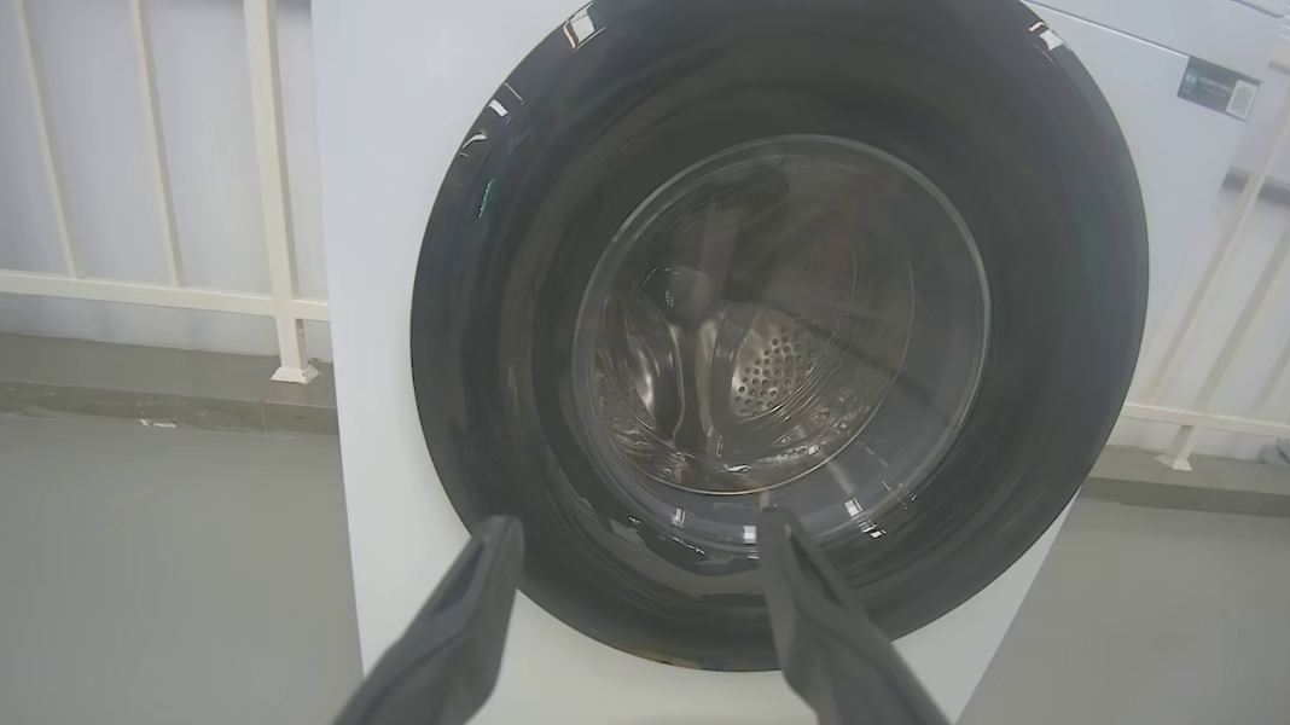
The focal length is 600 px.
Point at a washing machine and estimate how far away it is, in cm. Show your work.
Position in the image: (760, 243)
Edges: (337, 391), (1125, 391)
Span in pixels = 1125 - 337 = 788 px
Real span ≈ 50.6 cm
Distance = focal length * real span / span in pixels = 600 * 50.6 / 788 = 38.5 cm
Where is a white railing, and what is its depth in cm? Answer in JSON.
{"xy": [303, 312], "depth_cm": 103.0}
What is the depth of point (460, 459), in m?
0.37
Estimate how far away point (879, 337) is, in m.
0.43
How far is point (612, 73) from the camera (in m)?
0.29
